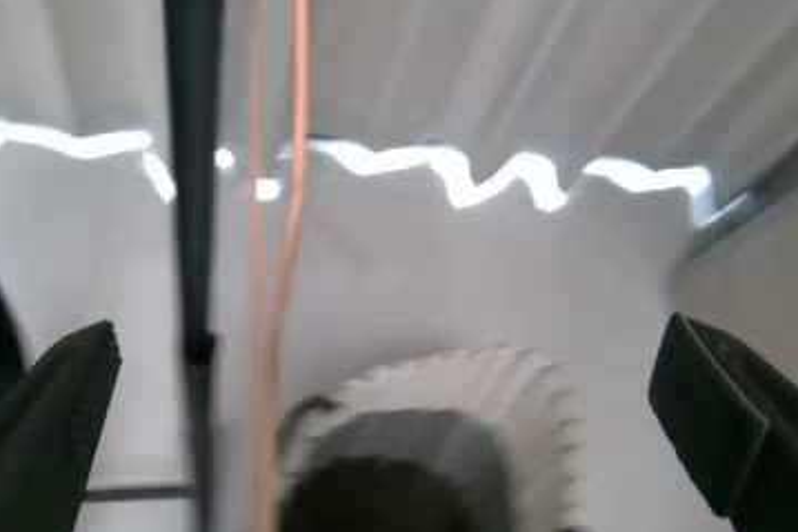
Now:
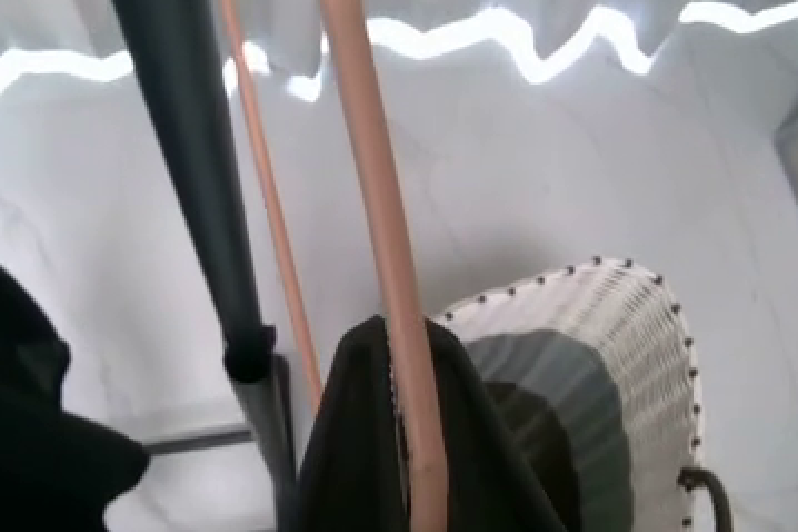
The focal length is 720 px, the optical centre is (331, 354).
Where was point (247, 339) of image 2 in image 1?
[198, 335]
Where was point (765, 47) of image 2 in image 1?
[653, 206]
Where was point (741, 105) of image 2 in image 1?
[637, 249]
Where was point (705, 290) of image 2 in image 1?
[600, 402]
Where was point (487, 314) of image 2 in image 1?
[399, 384]
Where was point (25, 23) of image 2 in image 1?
[16, 96]
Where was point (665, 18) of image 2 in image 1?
[574, 170]
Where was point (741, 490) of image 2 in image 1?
out of view
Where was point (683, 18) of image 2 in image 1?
[588, 172]
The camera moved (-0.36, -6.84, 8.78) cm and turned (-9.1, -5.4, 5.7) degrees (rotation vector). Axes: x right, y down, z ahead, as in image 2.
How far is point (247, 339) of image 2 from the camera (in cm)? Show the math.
Same point in image 1: (198, 335)
Lens distortion: small
Corrected for the turn = (198, 335) rotated by (9.1, 5.4, -5.7) degrees = (259, 230)
Disparity in y = 230 - 339 = -109 px
Pixels from centre = 230 - 354 = -124 px
Depth = (focal length * move down - pixels from centre * move ahead) / disparity = (720 * (-6.84) - (-124) * 8.78) / (-109) = (-4924.8 - (-1088.72)) / (-109) = -3836.08 / (-109) = 35.2 cm
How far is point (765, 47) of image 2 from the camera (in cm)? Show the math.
Same point in image 1: (653, 206)
Lens distortion: too large to triangulate
Estimated depth ≈ 133.1 cm
